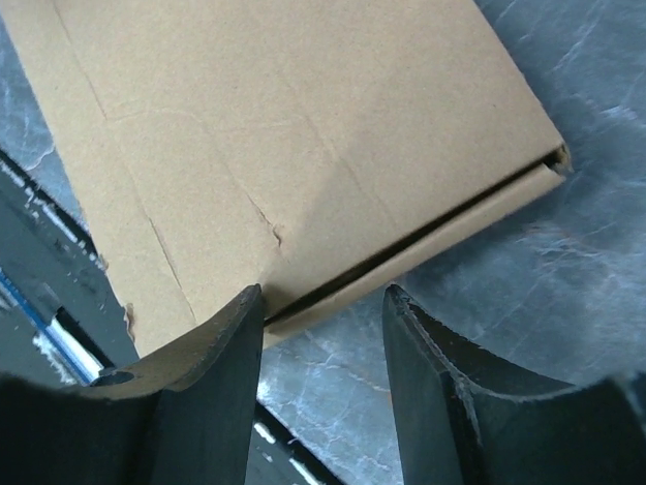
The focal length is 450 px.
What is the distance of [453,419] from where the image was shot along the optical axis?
67 mm

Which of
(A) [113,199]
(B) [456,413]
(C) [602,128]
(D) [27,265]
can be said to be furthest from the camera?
(D) [27,265]

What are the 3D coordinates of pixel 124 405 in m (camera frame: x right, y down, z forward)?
(-0.021, 0.017, 0.047)

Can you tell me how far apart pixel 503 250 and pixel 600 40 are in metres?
0.07

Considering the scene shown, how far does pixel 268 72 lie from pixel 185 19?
0.140 feet

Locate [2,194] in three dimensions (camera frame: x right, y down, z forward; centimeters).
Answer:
(-19.3, -2.9, 27.0)

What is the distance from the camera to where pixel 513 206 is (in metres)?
0.12

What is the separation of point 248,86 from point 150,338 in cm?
10.0

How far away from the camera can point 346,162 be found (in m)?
0.14

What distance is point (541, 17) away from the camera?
13.5 centimetres

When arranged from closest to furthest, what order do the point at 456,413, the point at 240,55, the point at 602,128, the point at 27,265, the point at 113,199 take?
1. the point at 456,413
2. the point at 602,128
3. the point at 240,55
4. the point at 113,199
5. the point at 27,265

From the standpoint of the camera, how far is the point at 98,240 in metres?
0.18

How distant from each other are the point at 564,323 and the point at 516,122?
6.4 cm

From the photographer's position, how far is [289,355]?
0.18m

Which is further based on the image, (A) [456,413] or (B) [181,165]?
(B) [181,165]

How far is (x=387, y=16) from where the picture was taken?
13.5 centimetres

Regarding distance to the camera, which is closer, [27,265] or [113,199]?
[113,199]

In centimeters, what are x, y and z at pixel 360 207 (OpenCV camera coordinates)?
(1.2, -1.1, 13.8)

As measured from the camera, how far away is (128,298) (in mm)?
175

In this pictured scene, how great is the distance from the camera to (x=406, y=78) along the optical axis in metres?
0.13

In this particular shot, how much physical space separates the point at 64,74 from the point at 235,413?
16.5 cm
